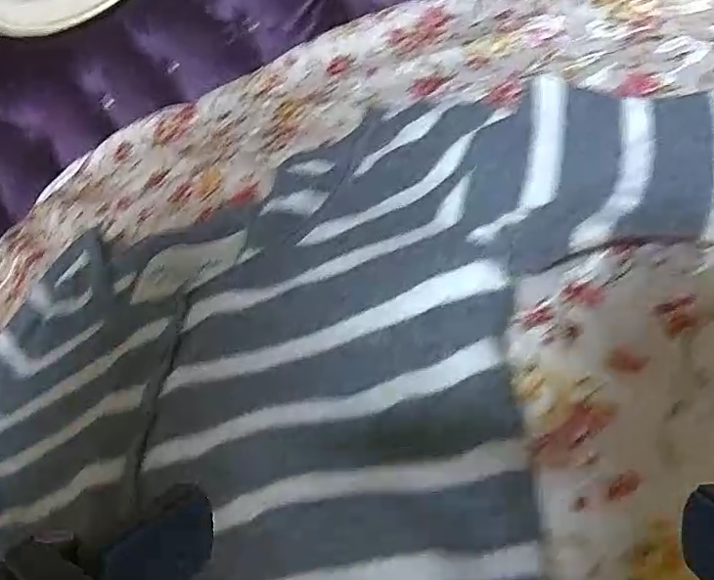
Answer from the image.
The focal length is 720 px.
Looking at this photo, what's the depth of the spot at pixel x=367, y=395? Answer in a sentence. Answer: From the lens, the spot at pixel x=367, y=395 is about 26.2cm away.
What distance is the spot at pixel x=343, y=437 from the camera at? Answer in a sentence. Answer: From where the picture was taken, the spot at pixel x=343, y=437 is about 25.1cm away.
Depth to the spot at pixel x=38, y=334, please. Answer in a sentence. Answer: In this image, the depth of the spot at pixel x=38, y=334 is roughly 43.4cm.
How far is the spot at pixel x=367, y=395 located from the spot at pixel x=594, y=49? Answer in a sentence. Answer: Measured point to point, the spot at pixel x=367, y=395 and the spot at pixel x=594, y=49 are 24.0cm apart.
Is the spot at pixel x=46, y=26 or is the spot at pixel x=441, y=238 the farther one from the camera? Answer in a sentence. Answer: Out of the spot at pixel x=46, y=26 and the spot at pixel x=441, y=238, the one further from the camera is the spot at pixel x=46, y=26.
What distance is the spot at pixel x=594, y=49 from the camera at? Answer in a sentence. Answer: Seen from the camera, the spot at pixel x=594, y=49 lies at a depth of 37.3cm.
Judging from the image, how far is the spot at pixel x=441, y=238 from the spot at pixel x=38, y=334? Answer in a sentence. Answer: distance from the spot at pixel x=441, y=238 to the spot at pixel x=38, y=334 is roughly 27.9cm
